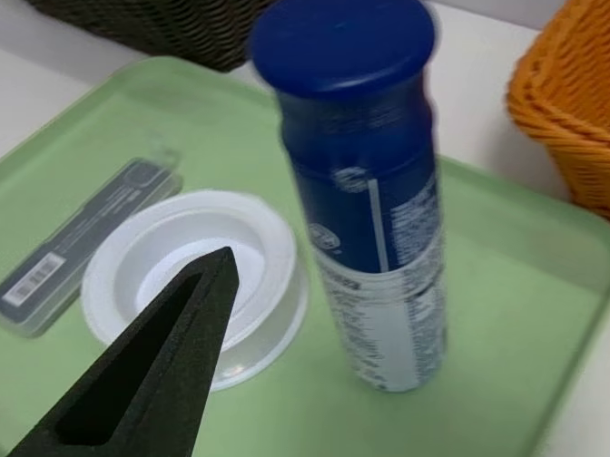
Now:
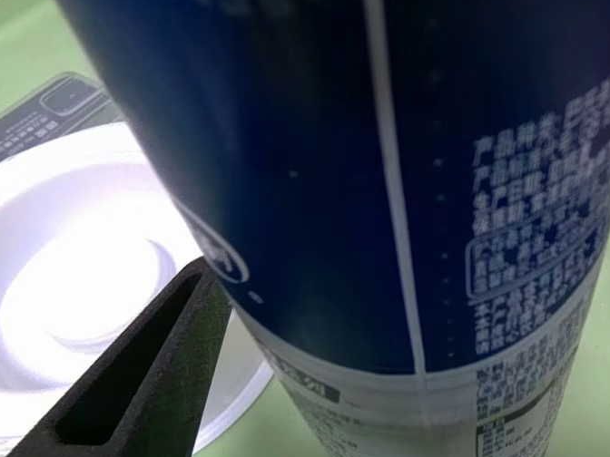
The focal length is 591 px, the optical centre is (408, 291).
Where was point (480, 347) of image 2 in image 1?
[401, 262]
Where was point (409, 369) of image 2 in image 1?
[380, 270]
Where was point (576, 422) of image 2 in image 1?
[465, 330]
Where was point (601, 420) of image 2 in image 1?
[477, 328]
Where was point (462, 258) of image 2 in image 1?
[390, 231]
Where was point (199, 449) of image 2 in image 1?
[264, 365]
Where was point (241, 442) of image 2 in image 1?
[287, 359]
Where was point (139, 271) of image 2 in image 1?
hidden
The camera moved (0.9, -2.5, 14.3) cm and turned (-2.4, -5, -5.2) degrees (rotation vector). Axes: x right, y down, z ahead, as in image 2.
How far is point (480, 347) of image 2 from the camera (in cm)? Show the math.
In image 1: (401, 262)
Lens distortion: small
With the camera's turn undone = (401, 262) rotated by (2.4, 5, 5.2) degrees = (456, 239)
Shift in y = 239 - 347 = -108 px
Pixels from centre = 239 - 291 = -52 px
Depth = (focal length * move down - pixels from centre * move ahead) / shift = (591 * (-2.5) - (-52) * 14.3) / (-108) = (-1477.5 - (-743.6)) / (-108) = -733.9 / (-108) = 6.8 cm
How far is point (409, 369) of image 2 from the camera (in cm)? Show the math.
In image 1: (380, 270)
Lens distortion: small
With the camera's turn undone = (380, 270) rotated by (2.4, 5, 5.2) degrees = (435, 245)
Shift in y = 245 - 369 = -124 px
Pixels from centre = 245 - 291 = -46 px
Depth = (focal length * move down - pixels from centre * move ahead) / shift = (591 * (-2.5) - (-46) * 14.3) / (-124) = (-1477.5 - (-657.8)) / (-124) = -819.7 / (-124) = 6.6 cm
